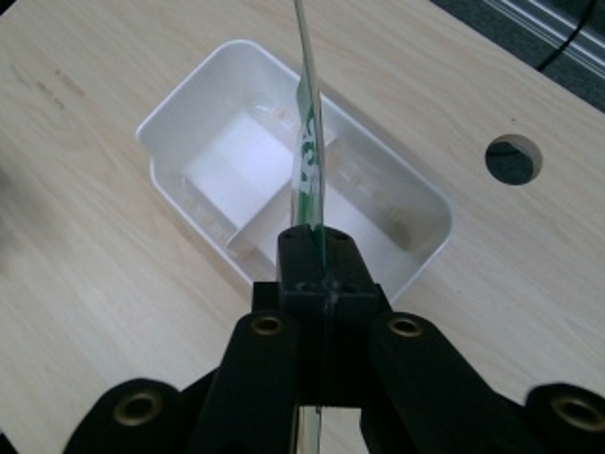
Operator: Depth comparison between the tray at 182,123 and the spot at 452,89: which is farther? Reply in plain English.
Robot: Between the tray at 182,123 and the spot at 452,89, the greater distance from the camera belongs to the spot at 452,89.
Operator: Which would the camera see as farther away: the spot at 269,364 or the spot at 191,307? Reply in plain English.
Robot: Seen from the camera, of the spot at 269,364 and the spot at 191,307 the further one is the spot at 191,307.
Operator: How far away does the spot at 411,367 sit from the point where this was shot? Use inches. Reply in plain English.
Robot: The spot at 411,367 has a depth from the camera of 2.5 inches.
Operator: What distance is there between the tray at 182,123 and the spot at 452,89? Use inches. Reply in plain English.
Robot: The distance from the tray at 182,123 to the spot at 452,89 is 10.2 inches.
